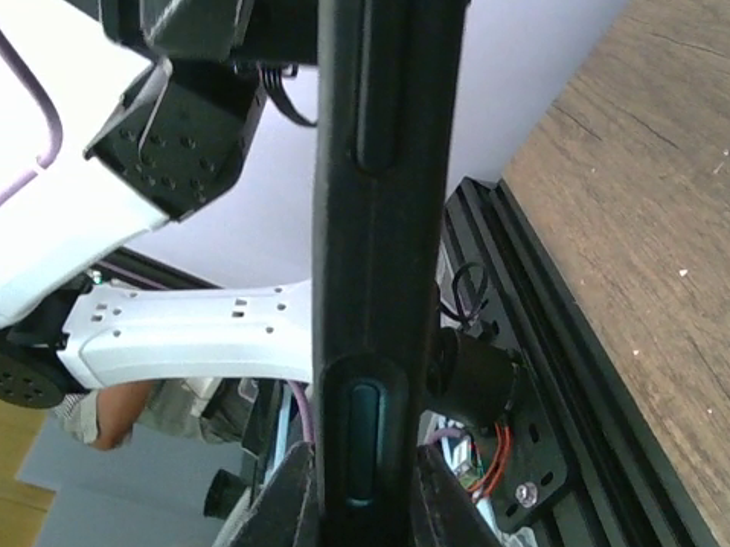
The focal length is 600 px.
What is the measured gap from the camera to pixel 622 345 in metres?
0.38

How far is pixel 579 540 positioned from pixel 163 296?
0.30 metres

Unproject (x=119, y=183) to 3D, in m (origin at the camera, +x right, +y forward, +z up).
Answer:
(-0.123, 0.294, 0.045)

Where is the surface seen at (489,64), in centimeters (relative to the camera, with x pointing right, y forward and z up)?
(13.0, 61.8, 21.8)

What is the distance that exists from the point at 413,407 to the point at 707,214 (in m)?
0.36

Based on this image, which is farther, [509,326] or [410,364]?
[509,326]

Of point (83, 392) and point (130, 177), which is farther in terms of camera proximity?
point (83, 392)

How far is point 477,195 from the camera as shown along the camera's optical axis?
25.72 inches

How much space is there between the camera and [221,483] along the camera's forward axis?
10.773ft

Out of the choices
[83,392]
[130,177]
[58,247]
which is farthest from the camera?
[83,392]

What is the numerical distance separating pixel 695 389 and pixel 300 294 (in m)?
0.24

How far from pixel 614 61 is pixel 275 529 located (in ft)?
1.77

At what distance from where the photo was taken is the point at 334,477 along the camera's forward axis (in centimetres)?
7.0

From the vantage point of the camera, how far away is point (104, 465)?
10.712 ft

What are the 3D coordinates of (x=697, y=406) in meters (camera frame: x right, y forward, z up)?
(0.174, 0.313, -0.069)

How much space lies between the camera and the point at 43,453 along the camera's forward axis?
10.461 feet

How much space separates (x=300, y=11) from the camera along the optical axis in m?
0.15

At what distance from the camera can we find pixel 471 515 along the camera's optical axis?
0.224 feet

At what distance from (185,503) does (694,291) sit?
137.00 inches

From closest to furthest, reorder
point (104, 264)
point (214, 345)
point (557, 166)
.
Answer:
point (214, 345) < point (557, 166) < point (104, 264)

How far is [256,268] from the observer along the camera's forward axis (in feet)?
2.46

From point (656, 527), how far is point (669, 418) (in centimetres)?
5.7

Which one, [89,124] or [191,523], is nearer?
[89,124]
